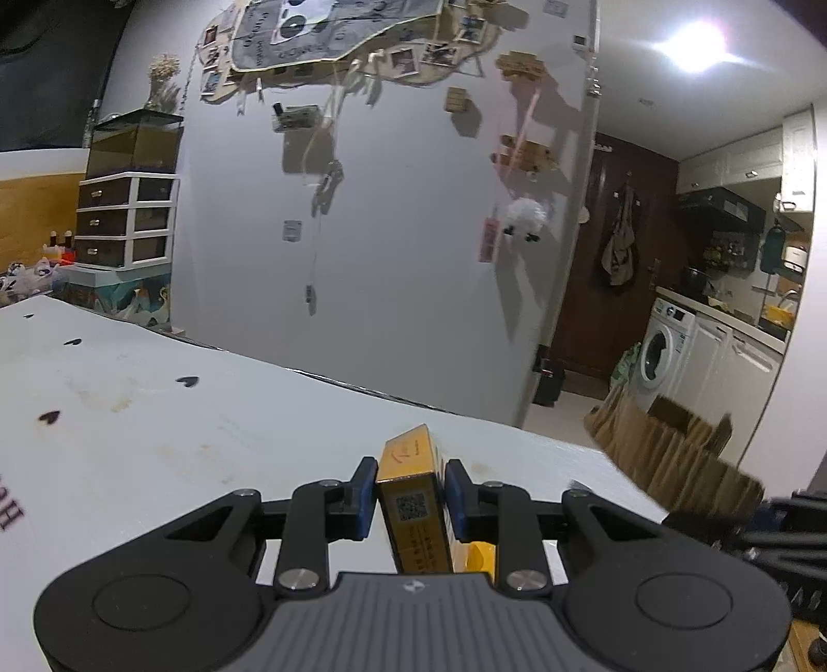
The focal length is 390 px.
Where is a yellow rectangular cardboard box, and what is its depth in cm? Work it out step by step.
Pixel: (432, 549)
Edge pixels: (382, 511), (442, 497)
Apparent span = √((442 − 382)² + (511 − 497)²) = 62 px
True span ≈ 1.9 cm
Depth = focal length × true span / apparent span = 390 × 1.9 / 62 = 12.0 cm
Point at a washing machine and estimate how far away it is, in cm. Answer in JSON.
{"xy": [664, 348], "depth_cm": 207.8}
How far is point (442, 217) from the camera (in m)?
0.829
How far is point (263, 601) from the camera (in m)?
0.054
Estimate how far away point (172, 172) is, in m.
0.920
